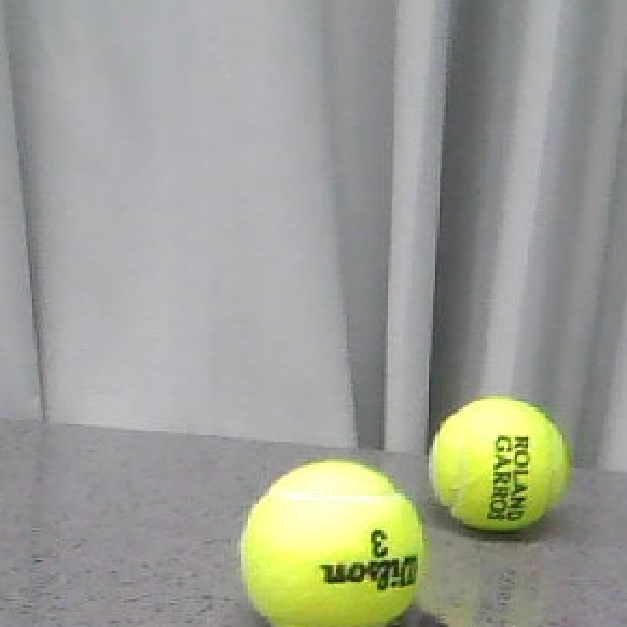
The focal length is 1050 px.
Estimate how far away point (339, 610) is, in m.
0.371
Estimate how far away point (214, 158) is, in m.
0.618
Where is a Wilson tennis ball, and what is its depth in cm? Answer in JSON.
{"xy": [330, 537], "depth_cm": 36.6}
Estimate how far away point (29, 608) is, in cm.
41.0
